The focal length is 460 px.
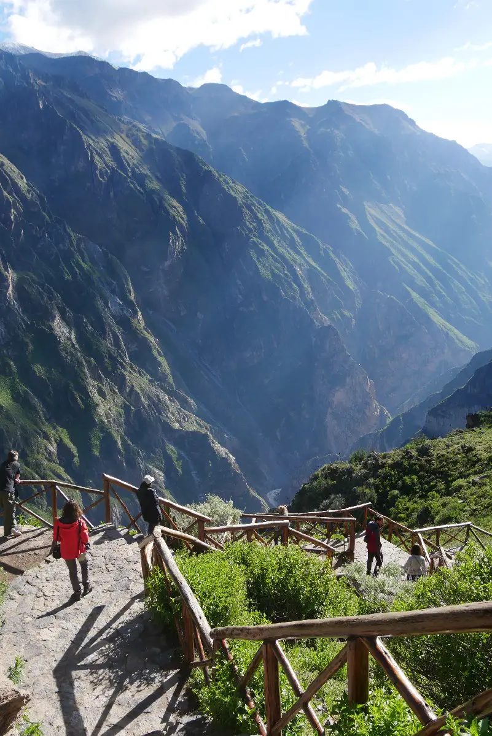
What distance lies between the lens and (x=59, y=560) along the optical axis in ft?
27.2

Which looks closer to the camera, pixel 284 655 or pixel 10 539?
pixel 284 655

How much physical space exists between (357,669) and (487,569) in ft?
9.92

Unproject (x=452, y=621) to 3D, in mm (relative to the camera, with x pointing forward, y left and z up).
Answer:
(1762, -785, -963)

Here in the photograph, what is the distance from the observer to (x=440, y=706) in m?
3.56

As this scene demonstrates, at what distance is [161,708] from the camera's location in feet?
14.4

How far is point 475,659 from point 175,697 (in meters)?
2.79

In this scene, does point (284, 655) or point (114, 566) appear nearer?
point (284, 655)

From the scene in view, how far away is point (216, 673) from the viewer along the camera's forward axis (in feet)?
12.7

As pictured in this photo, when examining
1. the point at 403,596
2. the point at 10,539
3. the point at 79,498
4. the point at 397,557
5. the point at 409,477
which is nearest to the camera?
the point at 403,596

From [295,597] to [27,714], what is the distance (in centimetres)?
352

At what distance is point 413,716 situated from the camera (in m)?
2.23

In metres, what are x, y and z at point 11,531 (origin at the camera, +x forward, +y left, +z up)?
(9.29, 4.69, -3.28)

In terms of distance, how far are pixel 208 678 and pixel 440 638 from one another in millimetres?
2081

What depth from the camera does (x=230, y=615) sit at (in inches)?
197

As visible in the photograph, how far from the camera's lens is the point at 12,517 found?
919 cm

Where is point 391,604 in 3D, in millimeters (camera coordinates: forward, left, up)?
(7441, -2338, -3803)

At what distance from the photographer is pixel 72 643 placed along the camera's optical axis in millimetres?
5676

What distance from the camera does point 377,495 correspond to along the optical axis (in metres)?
22.2

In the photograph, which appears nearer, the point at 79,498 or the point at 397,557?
the point at 397,557

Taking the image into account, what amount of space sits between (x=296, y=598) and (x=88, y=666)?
2.83 meters

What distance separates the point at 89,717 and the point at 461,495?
16498mm

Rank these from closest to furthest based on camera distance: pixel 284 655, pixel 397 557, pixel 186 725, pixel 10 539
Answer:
1. pixel 284 655
2. pixel 186 725
3. pixel 10 539
4. pixel 397 557
